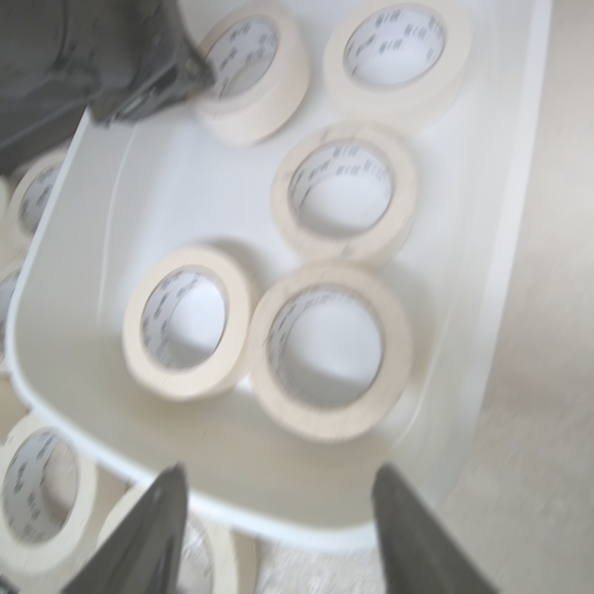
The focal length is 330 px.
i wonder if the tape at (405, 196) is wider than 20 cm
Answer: no
